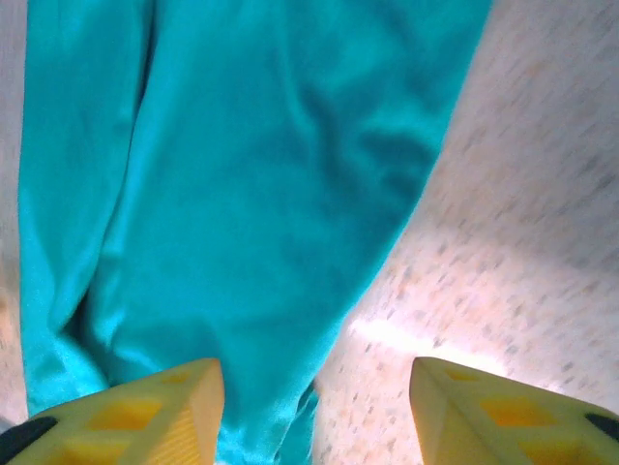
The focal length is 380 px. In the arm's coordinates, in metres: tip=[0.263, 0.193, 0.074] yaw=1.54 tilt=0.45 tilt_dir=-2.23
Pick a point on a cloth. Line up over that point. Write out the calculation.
Cloth: at (228, 157)
Spot straight below the gripper: (374, 293)
Gap right in the picture ≈ -0.062 m
Gap up in the picture ≈ 0.053 m
Picture right, in the arm's axes = (cos(yaw), sin(yaw)) = (cos(1.54), sin(1.54)) = (0.031, 1.000)
Picture up, in the arm's axes = (-sin(yaw), cos(yaw)) = (-1.000, 0.031)
Move = gap right · picture right + gap up · picture up = -0.062 · (0.031, 1.000) + 0.053 · (-1.000, 0.031) = (-0.055, -0.060) m
Goal = tip + move = (0.263, 0.193) + (-0.055, -0.060) = (0.208, 0.133) m
Distance to move = √((-0.055)² + (-0.060)²) = 0.081 m
Lined up already (within 0.02 m)? 0.081 ≥ 0.02, so no
